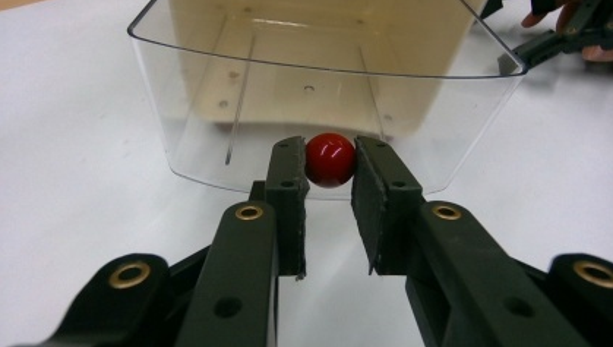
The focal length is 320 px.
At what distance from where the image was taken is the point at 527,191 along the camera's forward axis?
186 millimetres

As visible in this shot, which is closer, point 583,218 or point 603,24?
point 583,218

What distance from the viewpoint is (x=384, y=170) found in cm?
8.9

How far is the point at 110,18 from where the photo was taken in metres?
0.26

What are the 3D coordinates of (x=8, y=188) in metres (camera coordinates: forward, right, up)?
(0.149, -0.140, -0.007)

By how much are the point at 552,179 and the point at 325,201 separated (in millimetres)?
146

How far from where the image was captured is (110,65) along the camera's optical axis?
0.22 m

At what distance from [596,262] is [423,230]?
32 millimetres

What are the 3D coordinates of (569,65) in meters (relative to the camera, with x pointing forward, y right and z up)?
(0.295, 0.247, 0.102)

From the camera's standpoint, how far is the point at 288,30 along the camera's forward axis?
283 mm

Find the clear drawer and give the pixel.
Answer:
(319,85)

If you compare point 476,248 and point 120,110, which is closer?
point 476,248

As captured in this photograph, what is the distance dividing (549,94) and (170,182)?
0.29 meters

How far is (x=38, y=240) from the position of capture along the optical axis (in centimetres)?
13.5

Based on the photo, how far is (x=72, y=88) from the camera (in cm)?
19.7

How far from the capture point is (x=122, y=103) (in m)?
0.20

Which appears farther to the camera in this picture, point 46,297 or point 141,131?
point 141,131

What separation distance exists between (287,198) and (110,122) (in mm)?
155
